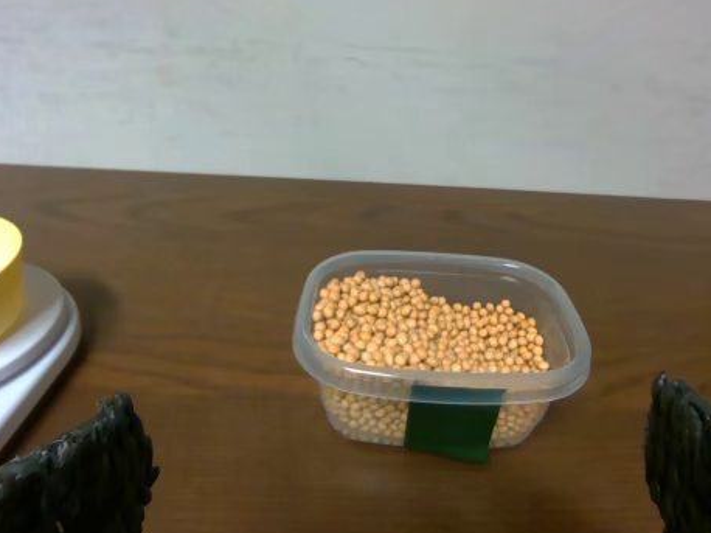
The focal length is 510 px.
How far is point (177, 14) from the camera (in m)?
0.52
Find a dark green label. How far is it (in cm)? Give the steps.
Location: (450, 425)
Opposite edges: (409, 415), (493, 427)
Size in the image = √((493 − 409)² + (427 − 415)²) = 85 px
Real size ≈ 4.7 cm
Distance = focal length × real size / size in the image = 510 × 4.7 / 85 = 28.2 cm
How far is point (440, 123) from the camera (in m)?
0.59
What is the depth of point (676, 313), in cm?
42.9
